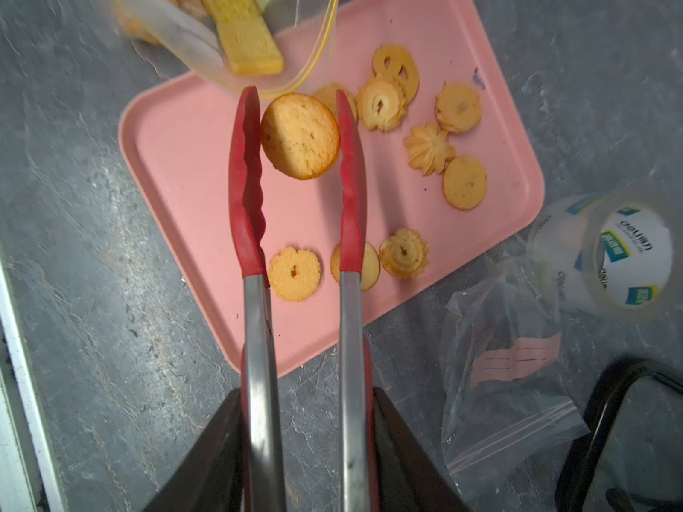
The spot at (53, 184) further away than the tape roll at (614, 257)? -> No.
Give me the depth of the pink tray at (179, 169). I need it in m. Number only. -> 0.203
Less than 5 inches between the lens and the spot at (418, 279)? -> No.
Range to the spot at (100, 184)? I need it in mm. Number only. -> 191
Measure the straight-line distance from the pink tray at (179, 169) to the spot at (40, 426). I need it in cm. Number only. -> 20.2
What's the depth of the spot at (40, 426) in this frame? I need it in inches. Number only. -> 7.3
